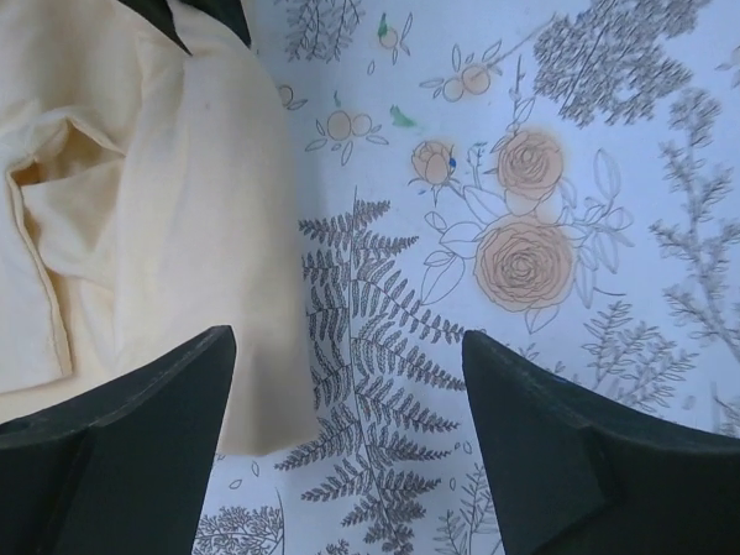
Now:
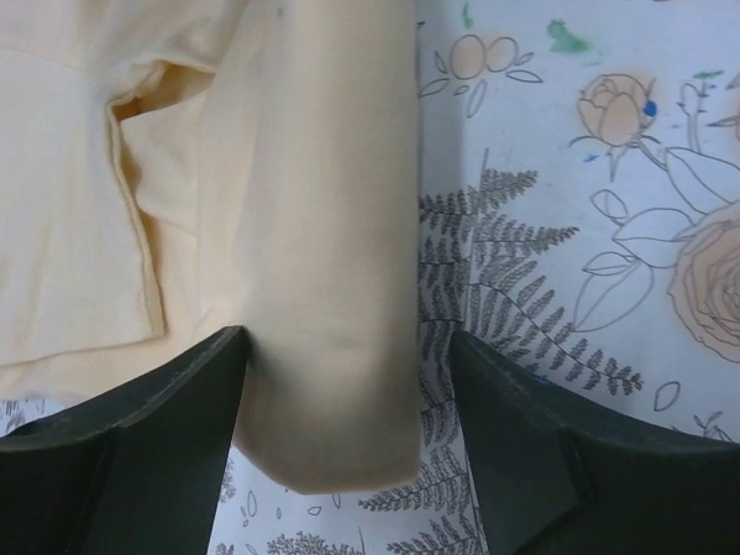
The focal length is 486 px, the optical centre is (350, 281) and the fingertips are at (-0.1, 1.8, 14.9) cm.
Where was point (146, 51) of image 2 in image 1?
[49, 113]
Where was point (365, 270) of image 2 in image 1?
[281, 276]
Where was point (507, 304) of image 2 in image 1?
[377, 292]
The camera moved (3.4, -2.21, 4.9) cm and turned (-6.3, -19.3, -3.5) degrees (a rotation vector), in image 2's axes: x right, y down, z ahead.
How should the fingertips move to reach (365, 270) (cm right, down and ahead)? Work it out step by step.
Match in image 1: (281, 276)
Lens distortion: small
Corrected for the turn = (281, 276) rotated by (6.3, 19.3, 3.5) degrees = (449, 222)
Parallax in x = 449 - 365 = 84 px
Pixels from centre = 449 - 350 = 99 px
Depth = (focal length × move right - pixels from centre × move ahead) / parallax = (486 × 3.4 - 99 × 4.9) / 84 = (1652.4 - 485.1) / 84 = 1167.3 / 84 = 13.9 cm
Right of the camera = (x - centre x) × depth / focal length = (365 - 350) × 13.9 / 486 = 0.4 cm
Down from the camera = (y - centre y) × depth / focal length = (270 - 281) × 13.9 / 486 = -0.3 cm
From the fingertips = (right, down, depth) - fingertips = (0.4, -0.3, 13.9) - (-0.1, 1.8, 14.9) = (0.5, -2.1, -1.0) cm
Is that point where the fingertips would close? no
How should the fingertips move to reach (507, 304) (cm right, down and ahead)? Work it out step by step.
Match in image 1: (377, 292)
Lens distortion: small
Corrected for the turn = (377, 292) rotated by (6.3, 19.3, 3.5) degrees = (553, 244)
Parallax in y = 244 - 304 = -60 px
Pixels from centre = 244 - 281 = -37 px
Depth = (focal length × move down - pixels from centre × move ahead) / parallax = (486 × (-2.21) - (-37) × 4.9) / (-60) = (-1074.06 - (-181.3)) / (-60) = -892.76 / (-60) = 14.9 cm
Right of the camera = (x - centre x) × depth / focal length = (507 - 350) × 14.9 / 486 = 4.8 cm
Down from the camera = (y - centre y) × depth / focal length = (304 - 281) × 14.9 / 486 = 0.7 cm
From the fingertips = (right, down, depth) - fingertips = (4.8, 0.7, 14.9) - (-0.1, 1.8, 14.9) = (4.9, -1.1, 0.0) cm
Is that point where the fingertips would close? maybe
